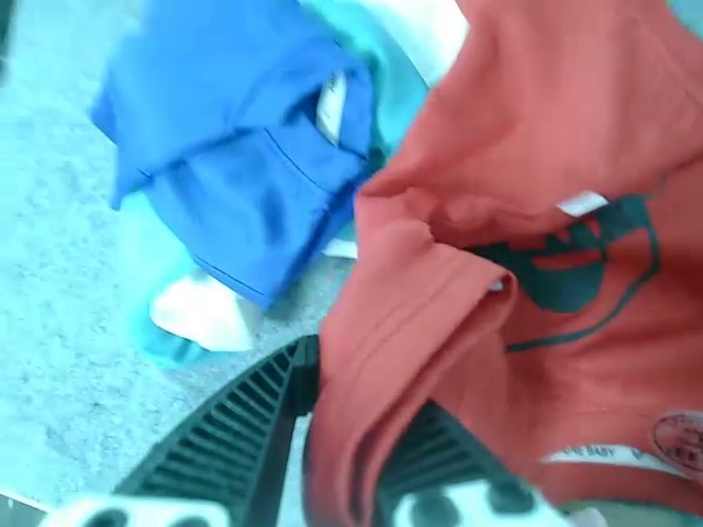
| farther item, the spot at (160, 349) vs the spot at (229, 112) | The spot at (160, 349). |
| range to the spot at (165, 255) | 23.7 centimeters. |
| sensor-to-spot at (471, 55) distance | 20.8 centimeters. |
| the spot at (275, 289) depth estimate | 22.5 centimeters. |
